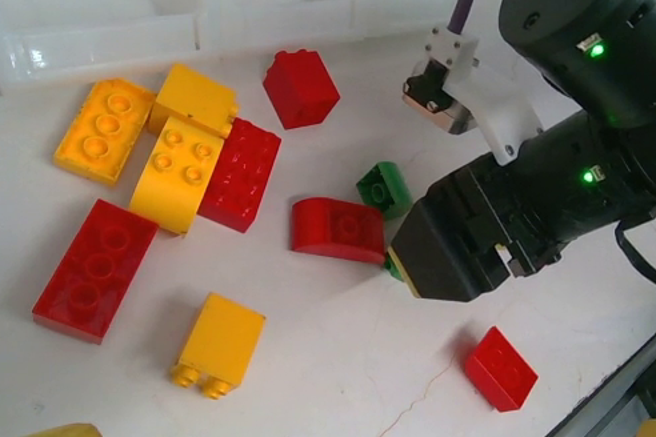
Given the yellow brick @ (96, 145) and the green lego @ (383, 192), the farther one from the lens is the green lego.
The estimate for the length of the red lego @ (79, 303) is 2.5 in.
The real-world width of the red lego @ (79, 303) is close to 1.2 in.
